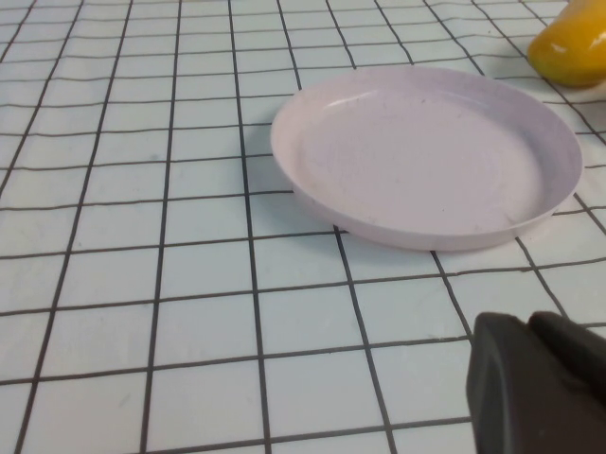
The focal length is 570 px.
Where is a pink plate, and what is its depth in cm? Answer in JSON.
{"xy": [426, 157], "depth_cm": 35.7}
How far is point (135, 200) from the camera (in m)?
0.34
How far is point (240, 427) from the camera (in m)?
0.23
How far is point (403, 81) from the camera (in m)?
0.41
